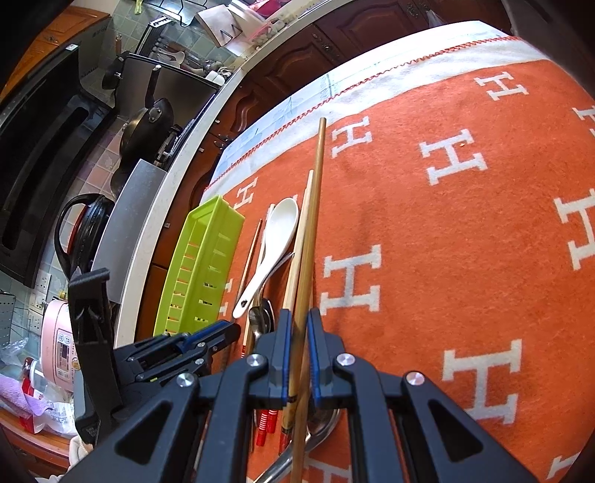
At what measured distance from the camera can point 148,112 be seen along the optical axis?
502 millimetres

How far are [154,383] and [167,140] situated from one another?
880 mm

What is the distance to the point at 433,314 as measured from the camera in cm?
10.6

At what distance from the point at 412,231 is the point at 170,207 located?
0.50m

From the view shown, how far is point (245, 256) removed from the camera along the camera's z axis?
254 millimetres

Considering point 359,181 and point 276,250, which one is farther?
point 276,250

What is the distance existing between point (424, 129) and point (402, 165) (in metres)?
0.04

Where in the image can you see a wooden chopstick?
(314, 207)

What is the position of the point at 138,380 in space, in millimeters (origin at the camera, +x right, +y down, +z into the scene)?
(-116, 91, 117)

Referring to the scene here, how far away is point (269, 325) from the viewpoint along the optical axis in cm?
17.8

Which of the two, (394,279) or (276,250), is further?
(276,250)

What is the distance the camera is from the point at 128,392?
99 mm

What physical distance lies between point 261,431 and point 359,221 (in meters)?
0.19

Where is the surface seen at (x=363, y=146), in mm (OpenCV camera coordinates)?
(60, -102, 187)

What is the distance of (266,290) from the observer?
0.21m

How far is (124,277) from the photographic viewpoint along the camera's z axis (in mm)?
390

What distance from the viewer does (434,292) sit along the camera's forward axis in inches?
4.34

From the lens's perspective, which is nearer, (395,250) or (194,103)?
(395,250)
